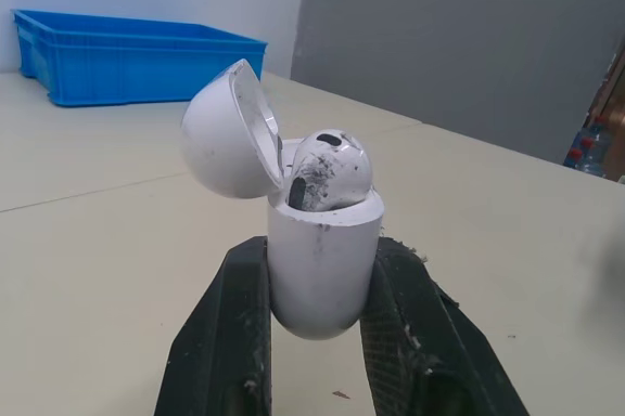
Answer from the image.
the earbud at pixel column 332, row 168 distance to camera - 3in
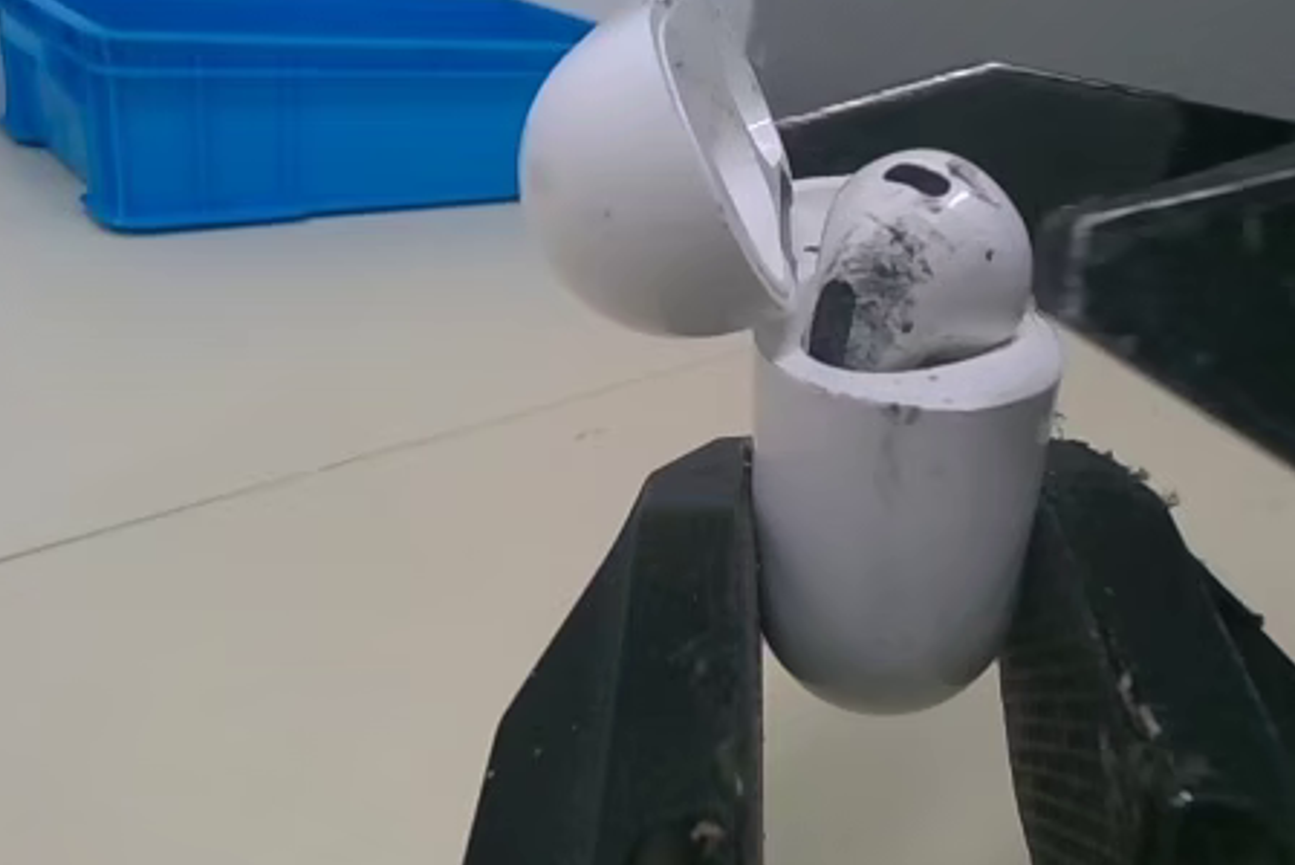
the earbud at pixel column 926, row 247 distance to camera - 3in
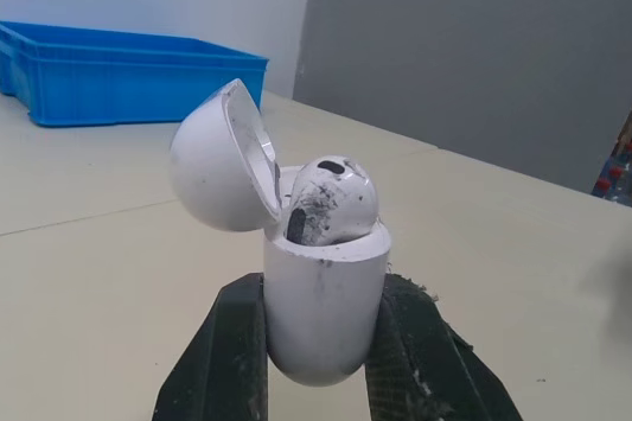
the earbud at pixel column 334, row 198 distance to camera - 3in
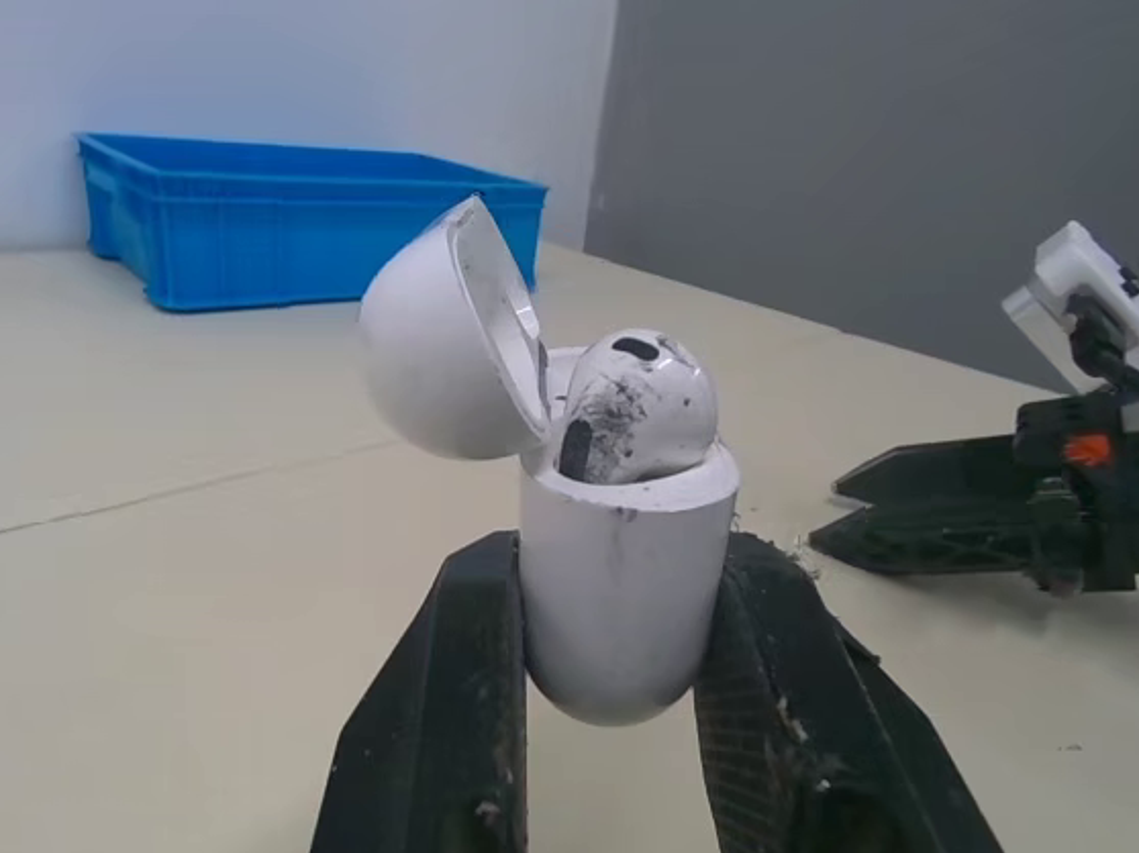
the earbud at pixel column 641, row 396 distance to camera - 3in
